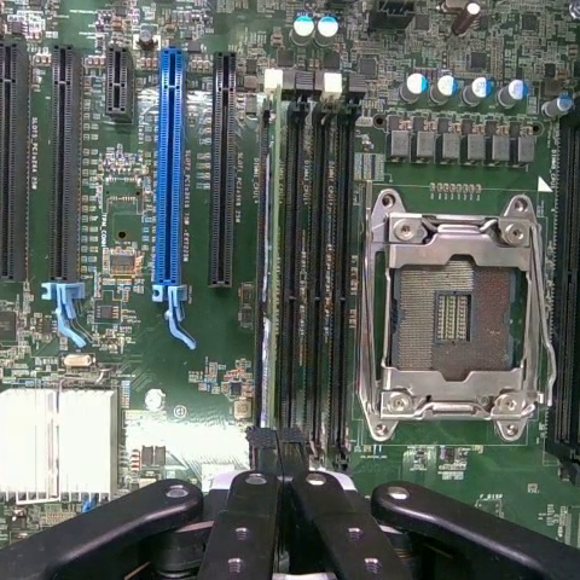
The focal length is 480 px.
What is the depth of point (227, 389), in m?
0.195
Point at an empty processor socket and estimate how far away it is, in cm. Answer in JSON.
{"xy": [457, 317], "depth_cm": 19.5}
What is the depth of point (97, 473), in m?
0.184
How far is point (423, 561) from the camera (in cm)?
9.5
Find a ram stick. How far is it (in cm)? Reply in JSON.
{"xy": [271, 266], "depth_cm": 19.1}
